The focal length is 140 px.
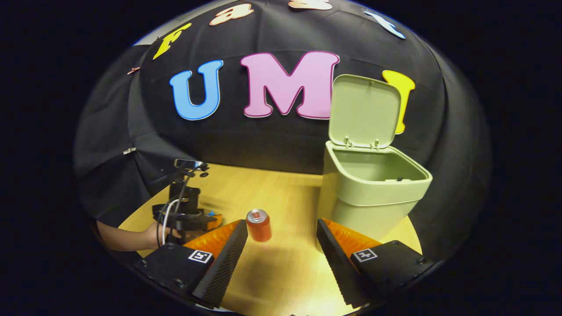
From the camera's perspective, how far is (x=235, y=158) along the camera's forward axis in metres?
0.716

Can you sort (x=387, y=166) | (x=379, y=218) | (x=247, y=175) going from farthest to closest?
(x=247, y=175) > (x=387, y=166) > (x=379, y=218)

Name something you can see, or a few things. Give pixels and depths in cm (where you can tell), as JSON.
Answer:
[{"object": "forearm", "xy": [127, 239]}, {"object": "pale green bin", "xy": [373, 193], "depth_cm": 16.9}, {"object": "can", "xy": [258, 224], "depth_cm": 30.9}]

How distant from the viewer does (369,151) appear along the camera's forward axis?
0.316 metres

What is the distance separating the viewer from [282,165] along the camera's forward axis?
2.266ft

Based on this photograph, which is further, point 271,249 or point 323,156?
point 323,156

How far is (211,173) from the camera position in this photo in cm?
73.3

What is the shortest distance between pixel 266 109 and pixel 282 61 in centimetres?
22.1

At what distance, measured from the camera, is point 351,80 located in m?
0.237

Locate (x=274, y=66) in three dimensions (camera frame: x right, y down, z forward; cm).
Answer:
(-2.5, -38.2, 38.3)

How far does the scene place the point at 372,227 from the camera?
21.2 centimetres

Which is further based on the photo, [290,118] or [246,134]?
[246,134]

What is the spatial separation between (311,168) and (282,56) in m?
0.562

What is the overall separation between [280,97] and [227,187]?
1.629 ft

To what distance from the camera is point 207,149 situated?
2.343 ft

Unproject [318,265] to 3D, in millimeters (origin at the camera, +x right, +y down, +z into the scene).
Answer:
(101, 311, 270)

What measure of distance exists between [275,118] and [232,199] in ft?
1.346

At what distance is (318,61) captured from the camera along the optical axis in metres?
0.346
